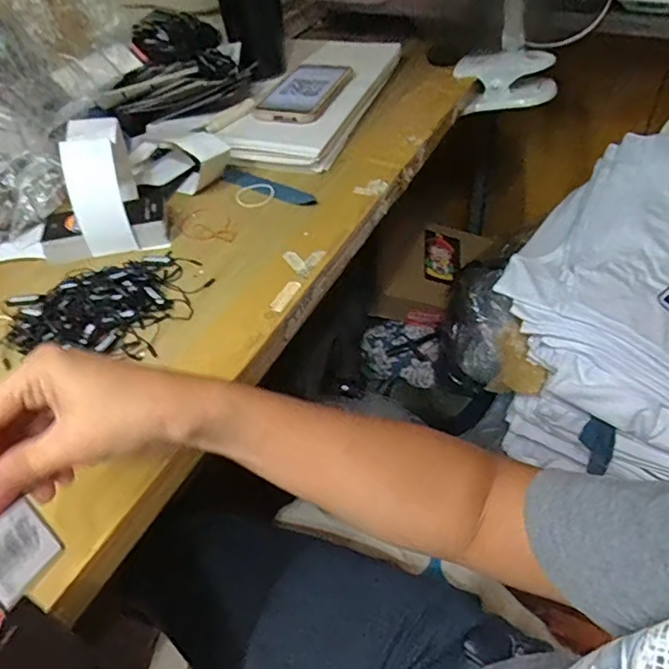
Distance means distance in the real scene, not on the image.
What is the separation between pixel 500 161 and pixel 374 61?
424 millimetres

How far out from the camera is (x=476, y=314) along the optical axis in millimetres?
817

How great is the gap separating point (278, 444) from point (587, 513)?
16.2 centimetres

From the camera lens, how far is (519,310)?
74.5cm

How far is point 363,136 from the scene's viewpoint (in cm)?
62.5

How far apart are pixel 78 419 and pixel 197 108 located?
0.481m

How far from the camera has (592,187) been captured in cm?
87.7

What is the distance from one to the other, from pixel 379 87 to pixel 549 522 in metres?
0.613

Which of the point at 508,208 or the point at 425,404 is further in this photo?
the point at 508,208

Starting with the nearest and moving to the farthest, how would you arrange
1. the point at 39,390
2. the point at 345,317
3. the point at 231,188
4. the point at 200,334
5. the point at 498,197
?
the point at 39,390 → the point at 200,334 → the point at 231,188 → the point at 345,317 → the point at 498,197

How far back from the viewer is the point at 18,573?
0.793 feet

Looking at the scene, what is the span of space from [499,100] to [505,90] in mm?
20

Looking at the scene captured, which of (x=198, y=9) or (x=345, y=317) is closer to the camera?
(x=198, y=9)

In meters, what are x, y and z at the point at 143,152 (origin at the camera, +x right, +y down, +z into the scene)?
(-0.200, -0.191, 0.557)

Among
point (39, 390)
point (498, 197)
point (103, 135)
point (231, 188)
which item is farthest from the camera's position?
point (498, 197)

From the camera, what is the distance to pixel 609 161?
2.804 ft

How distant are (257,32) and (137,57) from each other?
6.32 inches

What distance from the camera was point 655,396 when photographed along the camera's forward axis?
0.701m

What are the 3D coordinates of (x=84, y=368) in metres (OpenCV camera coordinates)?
(-0.116, 0.016, 0.245)

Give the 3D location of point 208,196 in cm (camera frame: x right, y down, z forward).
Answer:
(-13.1, -14.4, 55.3)

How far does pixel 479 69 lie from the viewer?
0.742 m

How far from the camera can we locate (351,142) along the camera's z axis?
2.027 ft

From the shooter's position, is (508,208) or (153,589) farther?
(508,208)
